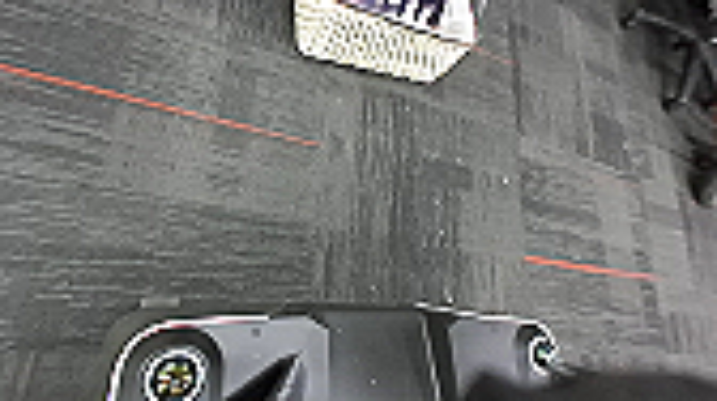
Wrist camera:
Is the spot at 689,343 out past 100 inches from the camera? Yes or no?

No

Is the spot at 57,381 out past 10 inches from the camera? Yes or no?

Yes

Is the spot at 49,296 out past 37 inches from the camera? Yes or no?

No

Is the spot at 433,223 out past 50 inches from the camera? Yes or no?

No

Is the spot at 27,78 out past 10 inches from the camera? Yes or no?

Yes

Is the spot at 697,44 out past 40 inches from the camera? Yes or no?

Yes

